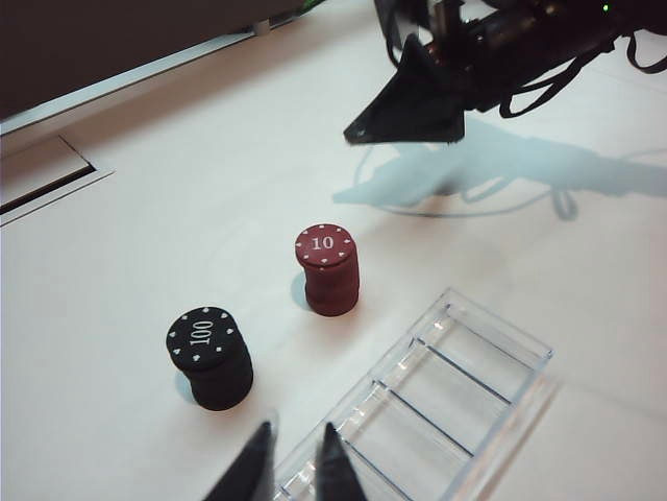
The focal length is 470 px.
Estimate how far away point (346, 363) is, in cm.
31.1
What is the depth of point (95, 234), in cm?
40.4
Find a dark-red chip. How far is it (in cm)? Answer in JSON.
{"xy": [324, 241], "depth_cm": 31.6}
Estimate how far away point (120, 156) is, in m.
0.483
